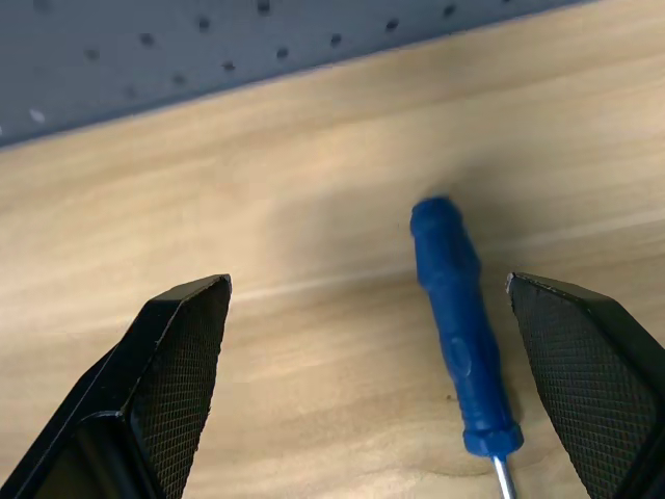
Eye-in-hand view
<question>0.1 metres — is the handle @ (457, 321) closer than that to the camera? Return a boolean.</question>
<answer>false</answer>
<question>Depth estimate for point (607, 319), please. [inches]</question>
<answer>about 2.7 inches</answer>
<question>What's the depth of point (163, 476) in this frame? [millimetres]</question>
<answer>about 64 millimetres</answer>
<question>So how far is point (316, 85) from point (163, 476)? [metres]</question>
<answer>about 0.172 metres</answer>
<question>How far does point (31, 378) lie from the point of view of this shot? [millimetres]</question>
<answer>about 178 millimetres</answer>
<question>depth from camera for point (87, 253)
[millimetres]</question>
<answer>about 191 millimetres</answer>
